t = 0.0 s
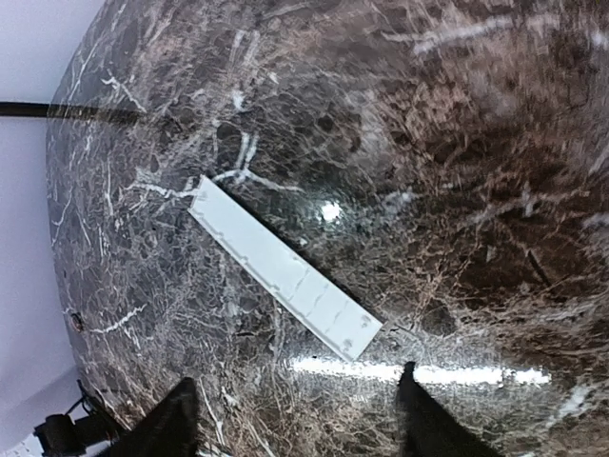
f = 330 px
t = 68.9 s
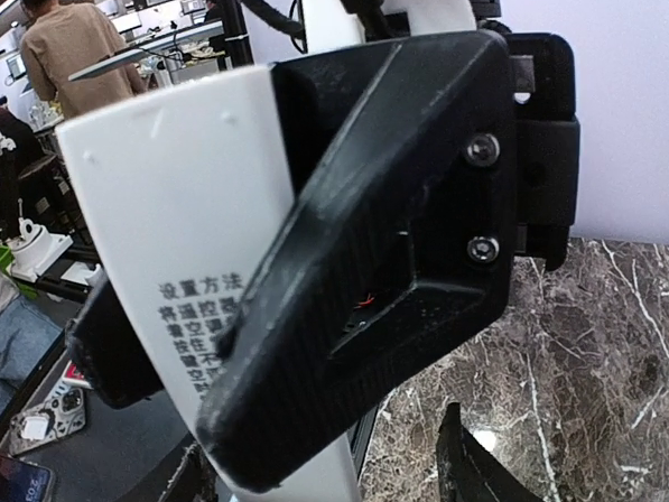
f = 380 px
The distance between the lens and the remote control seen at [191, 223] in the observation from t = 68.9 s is four centimetres.
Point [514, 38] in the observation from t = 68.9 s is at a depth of seven centimetres.
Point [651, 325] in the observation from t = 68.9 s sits forty-three centimetres from the camera.
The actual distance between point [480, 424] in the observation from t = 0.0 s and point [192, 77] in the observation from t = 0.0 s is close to twenty-nine centimetres.
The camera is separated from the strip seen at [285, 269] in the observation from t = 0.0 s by eighteen centimetres.
